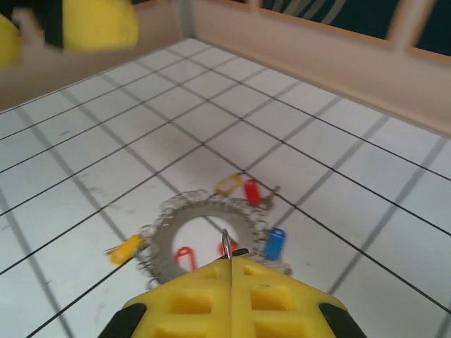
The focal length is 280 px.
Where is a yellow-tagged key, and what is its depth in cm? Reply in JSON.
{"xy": [120, 253], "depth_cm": 35.2}
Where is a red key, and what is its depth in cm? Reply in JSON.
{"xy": [251, 186], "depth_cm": 41.9}
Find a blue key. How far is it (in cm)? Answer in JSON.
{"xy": [275, 243], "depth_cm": 35.3}
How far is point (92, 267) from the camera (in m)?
0.343
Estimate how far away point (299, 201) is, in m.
0.401
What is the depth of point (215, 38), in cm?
83.1
